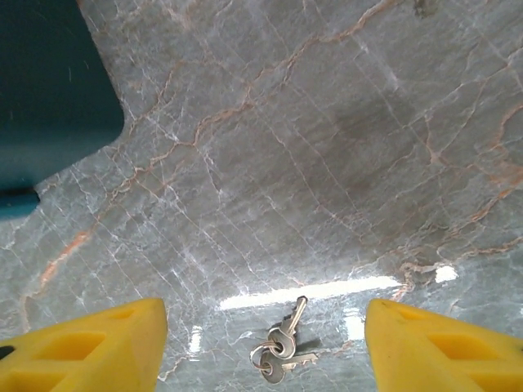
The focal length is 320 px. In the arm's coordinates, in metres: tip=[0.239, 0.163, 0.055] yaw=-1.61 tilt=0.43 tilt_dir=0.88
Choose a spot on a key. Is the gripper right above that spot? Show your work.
Key: pixel (280, 367)
Going straight down, the gripper lands at: (300, 259)
Offset right in the image ≈ -0.008 m
Offset up in the image ≈ -0.052 m
Image right, in the arm's axes = (cos(yaw), sin(yaw)) = (cos(-1.61), sin(-1.61)) = (-0.039, -0.999)
Image up, in the arm's axes = (-sin(yaw), cos(yaw)) = (0.999, -0.039)
Move = offset right · image right + offset up · image up = -0.008 · (-0.039, -0.999) + (-0.052) · (0.999, -0.039) = (-0.052, 0.010) m
Goal = tip + move = (0.239, 0.163) + (-0.052, 0.010) = (0.187, 0.173) m
Distance to move = √((-0.052)² + 0.010²) = 0.053 m
Lined up (within 0.02 m)? 0.053 ≥ 0.02, so no
